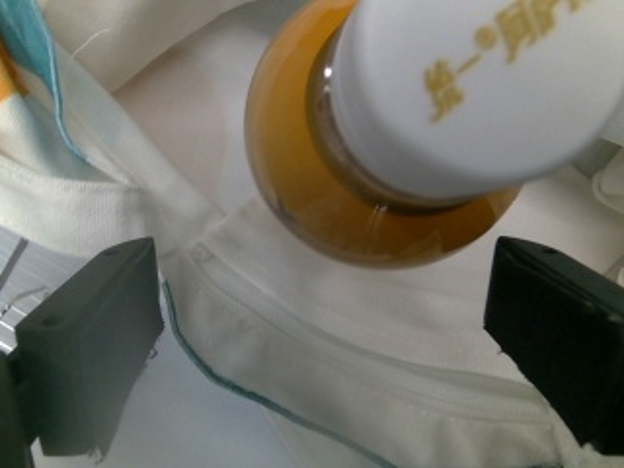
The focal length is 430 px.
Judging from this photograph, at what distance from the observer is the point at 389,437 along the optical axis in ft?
0.661

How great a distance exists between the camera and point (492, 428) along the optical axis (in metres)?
0.201

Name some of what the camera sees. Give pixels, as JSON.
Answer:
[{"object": "bottle", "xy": [361, 205]}]

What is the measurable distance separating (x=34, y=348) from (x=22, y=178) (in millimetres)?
72

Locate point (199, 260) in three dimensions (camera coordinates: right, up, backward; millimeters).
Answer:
(-50, -12, -186)

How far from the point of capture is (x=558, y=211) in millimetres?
214

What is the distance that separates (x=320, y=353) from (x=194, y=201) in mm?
92

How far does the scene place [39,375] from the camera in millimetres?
61

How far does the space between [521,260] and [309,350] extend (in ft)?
0.422

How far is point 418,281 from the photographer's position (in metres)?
0.208

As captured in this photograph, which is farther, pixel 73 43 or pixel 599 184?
pixel 599 184

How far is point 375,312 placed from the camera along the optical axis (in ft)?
0.675

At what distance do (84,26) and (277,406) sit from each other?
0.179m

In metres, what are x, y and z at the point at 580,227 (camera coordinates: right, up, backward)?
(0.130, 0.003, -0.214)

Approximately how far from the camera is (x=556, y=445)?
0.198 metres

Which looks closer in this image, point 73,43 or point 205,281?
point 73,43

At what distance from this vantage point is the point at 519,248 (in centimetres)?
9.0

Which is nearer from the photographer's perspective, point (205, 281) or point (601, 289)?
point (601, 289)
